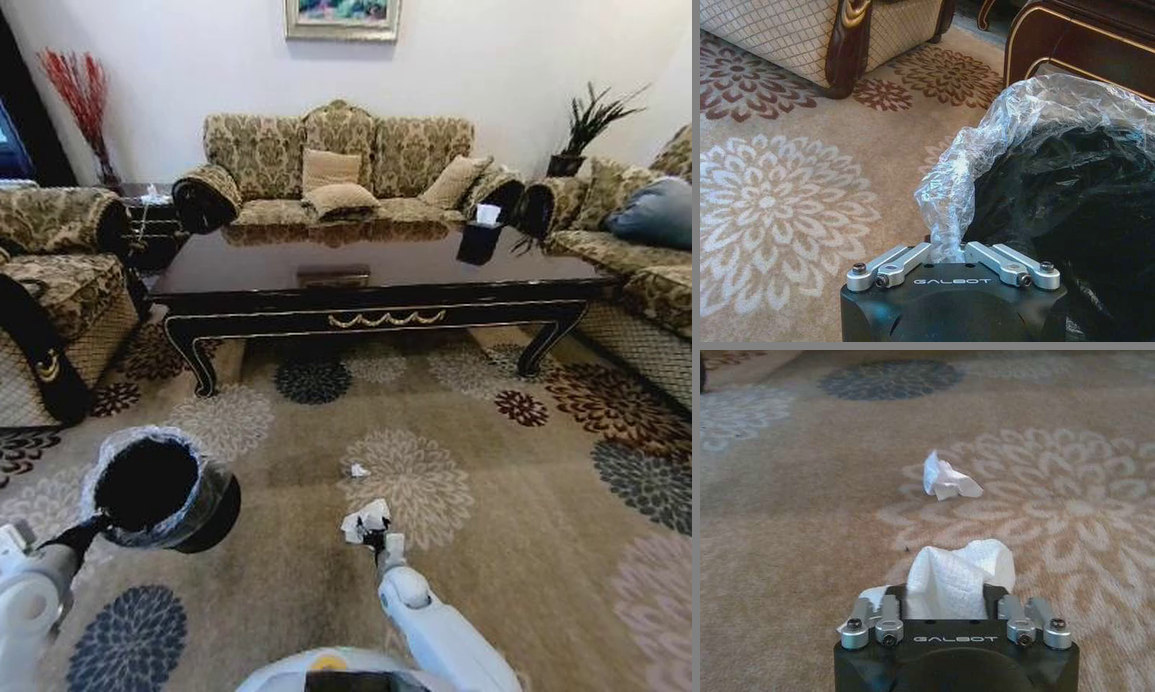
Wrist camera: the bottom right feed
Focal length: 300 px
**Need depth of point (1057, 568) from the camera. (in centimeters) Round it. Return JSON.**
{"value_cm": 28}

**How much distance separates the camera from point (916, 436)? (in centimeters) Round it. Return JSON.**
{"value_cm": 51}

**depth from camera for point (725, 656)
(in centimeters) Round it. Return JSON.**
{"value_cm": 23}

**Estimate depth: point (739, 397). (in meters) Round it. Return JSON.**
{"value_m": 0.72}

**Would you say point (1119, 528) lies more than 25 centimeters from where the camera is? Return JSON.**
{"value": true}

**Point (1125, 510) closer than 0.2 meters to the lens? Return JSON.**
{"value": false}

